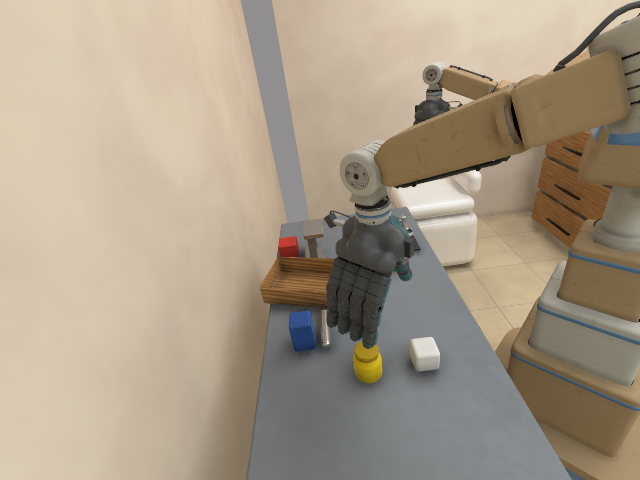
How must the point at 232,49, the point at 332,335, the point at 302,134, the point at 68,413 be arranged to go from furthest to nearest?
the point at 302,134
the point at 232,49
the point at 332,335
the point at 68,413

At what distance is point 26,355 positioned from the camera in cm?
36.7

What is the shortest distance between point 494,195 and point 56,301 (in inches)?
110.51

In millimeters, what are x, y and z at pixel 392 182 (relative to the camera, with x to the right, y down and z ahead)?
(103, -82, 480)

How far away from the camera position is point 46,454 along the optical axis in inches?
14.73

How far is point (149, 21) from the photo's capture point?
765 mm

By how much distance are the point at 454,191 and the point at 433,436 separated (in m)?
1.77

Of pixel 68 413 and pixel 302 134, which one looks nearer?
pixel 68 413

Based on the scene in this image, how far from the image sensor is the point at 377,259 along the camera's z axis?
1.776 ft

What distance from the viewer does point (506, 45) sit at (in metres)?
2.10

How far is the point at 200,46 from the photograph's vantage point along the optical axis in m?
1.11

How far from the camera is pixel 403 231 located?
1.806ft

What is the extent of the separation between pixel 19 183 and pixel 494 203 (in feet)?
9.38

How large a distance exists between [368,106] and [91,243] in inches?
82.26

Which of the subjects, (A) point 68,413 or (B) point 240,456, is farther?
(B) point 240,456

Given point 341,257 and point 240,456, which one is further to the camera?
point 240,456

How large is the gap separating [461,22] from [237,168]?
170.1cm

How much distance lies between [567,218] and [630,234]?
4.950 feet

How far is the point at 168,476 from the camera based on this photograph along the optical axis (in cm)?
60.0

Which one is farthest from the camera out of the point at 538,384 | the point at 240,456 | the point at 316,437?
the point at 538,384

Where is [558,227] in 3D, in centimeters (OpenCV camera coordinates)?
(151.1, -7.9, 213.3)

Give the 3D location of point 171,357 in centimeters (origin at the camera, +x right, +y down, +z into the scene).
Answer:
(-29.3, 23.2, 66.5)

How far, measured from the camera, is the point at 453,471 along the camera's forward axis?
0.52 metres
